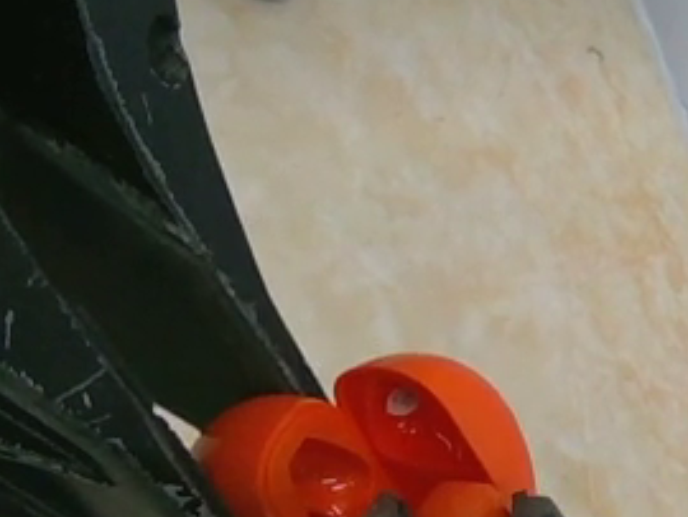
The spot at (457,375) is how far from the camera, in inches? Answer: Approximately 5.7 in
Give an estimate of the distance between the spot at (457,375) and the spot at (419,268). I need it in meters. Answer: Approximately 0.363 m
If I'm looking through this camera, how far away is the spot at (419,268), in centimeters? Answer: Approximately 50.8 cm
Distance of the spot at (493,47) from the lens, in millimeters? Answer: Approximately 613 mm
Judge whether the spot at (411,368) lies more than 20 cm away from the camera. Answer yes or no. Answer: No
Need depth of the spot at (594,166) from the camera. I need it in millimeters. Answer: Approximately 634 mm
